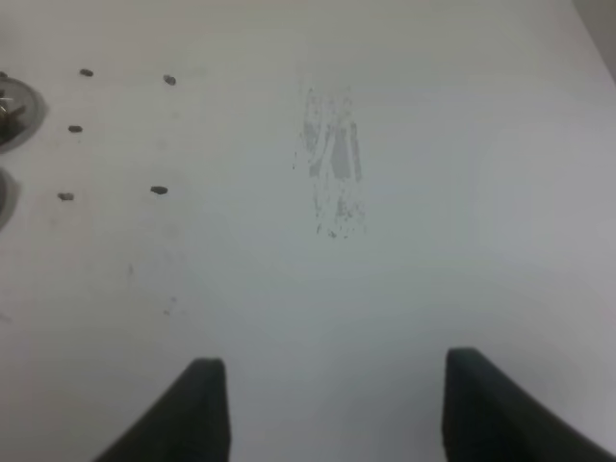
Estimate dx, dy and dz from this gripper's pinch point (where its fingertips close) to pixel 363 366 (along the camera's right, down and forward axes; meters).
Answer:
(0.033, 0.055, 0.258)

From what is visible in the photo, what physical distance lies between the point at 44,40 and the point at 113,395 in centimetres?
37.6

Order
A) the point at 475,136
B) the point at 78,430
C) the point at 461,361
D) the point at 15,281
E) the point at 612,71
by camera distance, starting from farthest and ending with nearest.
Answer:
the point at 612,71 > the point at 475,136 > the point at 15,281 > the point at 78,430 > the point at 461,361

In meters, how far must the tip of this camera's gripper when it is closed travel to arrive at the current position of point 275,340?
0.27

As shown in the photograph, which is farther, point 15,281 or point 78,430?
point 15,281

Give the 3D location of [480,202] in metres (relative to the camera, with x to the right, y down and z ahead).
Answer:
(0.138, -0.025, 0.458)

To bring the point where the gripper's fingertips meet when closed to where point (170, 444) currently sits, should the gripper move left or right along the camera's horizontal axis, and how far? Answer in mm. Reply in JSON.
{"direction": "left", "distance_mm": 24}

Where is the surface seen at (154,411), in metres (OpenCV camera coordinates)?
(-0.025, 0.029, 0.095)

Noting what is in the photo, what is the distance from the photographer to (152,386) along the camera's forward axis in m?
0.37

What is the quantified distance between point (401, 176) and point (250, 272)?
0.494 feet

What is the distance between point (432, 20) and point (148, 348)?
1.416 feet

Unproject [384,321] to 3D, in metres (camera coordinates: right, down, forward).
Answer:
(0.054, 0.059, 0.396)

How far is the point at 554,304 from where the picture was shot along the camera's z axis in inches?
16.00

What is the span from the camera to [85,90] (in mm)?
526

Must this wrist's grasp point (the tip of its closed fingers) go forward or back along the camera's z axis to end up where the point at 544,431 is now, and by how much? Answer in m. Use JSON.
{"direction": "back", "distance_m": 0.035}

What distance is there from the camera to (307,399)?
0.36m

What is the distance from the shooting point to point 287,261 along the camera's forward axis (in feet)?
1.39

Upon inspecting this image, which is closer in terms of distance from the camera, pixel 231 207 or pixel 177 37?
pixel 231 207

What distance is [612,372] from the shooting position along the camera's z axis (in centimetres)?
37.8

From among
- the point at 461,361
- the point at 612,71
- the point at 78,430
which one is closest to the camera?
the point at 461,361

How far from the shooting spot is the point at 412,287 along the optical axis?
0.41 metres

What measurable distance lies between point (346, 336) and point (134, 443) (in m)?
0.31

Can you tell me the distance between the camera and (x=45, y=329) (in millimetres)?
389

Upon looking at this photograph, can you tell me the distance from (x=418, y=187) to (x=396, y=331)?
5.16 inches

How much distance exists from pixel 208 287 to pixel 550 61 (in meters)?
0.40

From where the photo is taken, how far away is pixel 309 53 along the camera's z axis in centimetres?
56.4

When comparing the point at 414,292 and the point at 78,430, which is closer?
the point at 78,430
